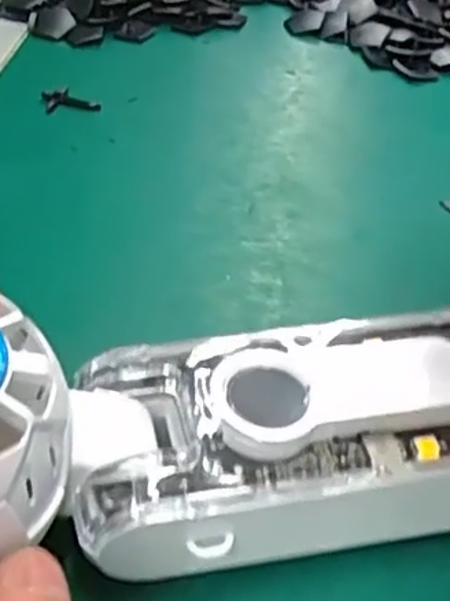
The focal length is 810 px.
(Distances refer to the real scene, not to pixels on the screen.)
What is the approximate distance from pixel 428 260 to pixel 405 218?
0.070ft

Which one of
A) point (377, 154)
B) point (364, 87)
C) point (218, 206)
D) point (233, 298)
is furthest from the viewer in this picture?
point (364, 87)

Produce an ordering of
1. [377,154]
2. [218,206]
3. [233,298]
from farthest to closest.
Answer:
[377,154] → [218,206] → [233,298]

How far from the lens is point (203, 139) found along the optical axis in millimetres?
301

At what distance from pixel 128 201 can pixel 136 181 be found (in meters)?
0.01

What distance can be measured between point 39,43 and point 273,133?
120 mm

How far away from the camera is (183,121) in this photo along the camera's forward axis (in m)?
0.31

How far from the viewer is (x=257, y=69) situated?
344 mm

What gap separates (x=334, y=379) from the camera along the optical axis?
177 mm

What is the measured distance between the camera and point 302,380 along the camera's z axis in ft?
0.58

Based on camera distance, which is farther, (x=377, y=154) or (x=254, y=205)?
(x=377, y=154)

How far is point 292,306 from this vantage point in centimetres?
24.0

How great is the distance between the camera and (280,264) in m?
0.25

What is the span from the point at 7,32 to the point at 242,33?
10.8 cm

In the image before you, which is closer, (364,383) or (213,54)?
(364,383)

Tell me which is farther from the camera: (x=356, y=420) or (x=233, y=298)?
(x=233, y=298)

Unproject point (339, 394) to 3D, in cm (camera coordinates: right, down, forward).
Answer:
(2.4, 1.9, 17.4)

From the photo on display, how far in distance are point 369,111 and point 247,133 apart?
0.05 metres

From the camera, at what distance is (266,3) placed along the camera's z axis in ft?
1.29

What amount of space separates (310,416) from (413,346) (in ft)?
0.11

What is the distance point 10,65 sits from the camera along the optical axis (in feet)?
1.11

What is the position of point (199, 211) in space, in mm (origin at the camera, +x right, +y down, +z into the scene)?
(-8, -30, 269)

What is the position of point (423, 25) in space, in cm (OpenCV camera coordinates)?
(9.0, -12.5, 36.7)
